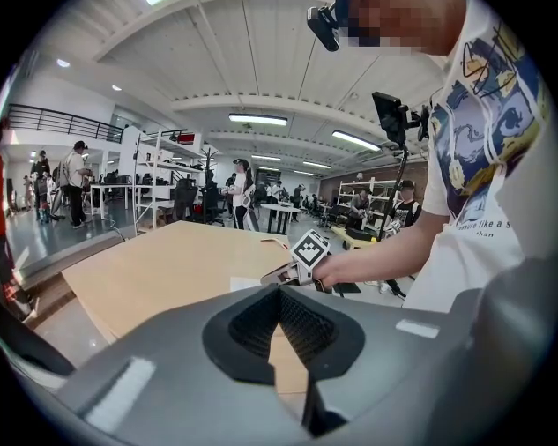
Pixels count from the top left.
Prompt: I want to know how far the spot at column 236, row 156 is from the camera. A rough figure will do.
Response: 5.0 m

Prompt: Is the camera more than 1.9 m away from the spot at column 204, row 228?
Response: no

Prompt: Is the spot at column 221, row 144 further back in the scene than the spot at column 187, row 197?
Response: yes

